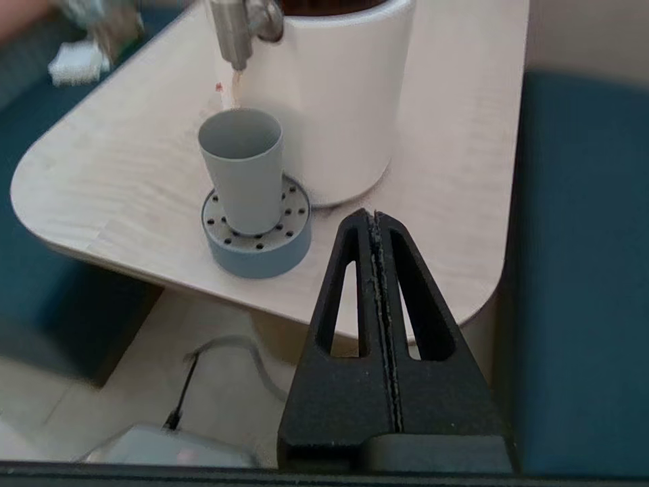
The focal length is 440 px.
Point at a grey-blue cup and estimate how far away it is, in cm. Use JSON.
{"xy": [243, 177], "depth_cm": 38.9}
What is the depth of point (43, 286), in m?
0.85
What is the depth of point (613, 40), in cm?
126.4
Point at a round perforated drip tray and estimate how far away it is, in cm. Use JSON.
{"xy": [257, 233], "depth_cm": 46.1}
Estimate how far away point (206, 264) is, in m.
0.50
